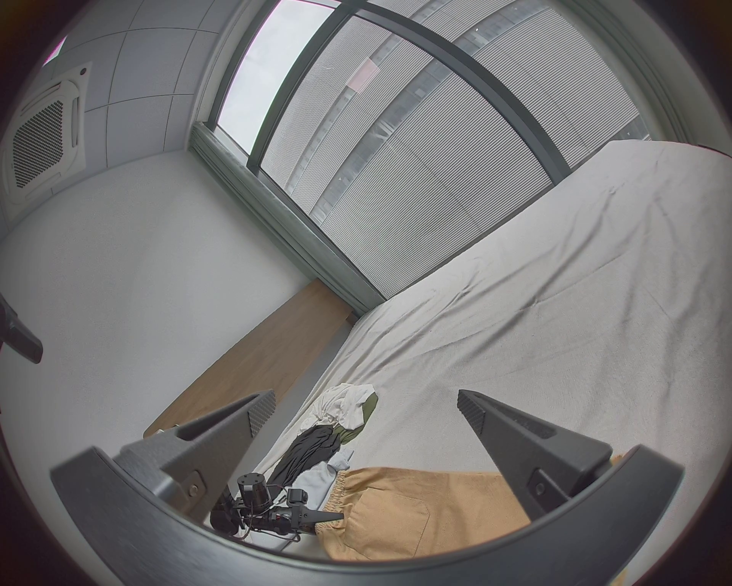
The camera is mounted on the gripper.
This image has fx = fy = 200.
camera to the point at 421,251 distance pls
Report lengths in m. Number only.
1.218
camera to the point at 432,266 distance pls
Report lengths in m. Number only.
1.227
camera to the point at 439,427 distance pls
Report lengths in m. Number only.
0.321
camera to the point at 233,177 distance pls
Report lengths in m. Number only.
1.287
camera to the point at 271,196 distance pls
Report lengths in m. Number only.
1.304
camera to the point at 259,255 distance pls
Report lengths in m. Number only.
1.395
